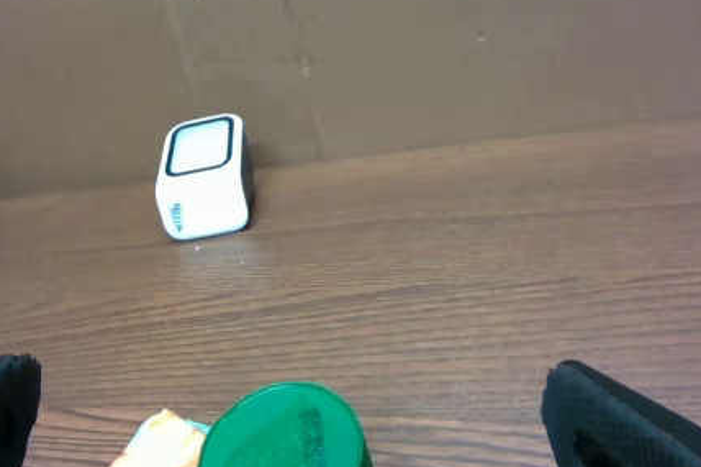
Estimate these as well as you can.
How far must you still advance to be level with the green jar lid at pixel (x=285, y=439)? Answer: 7.4cm
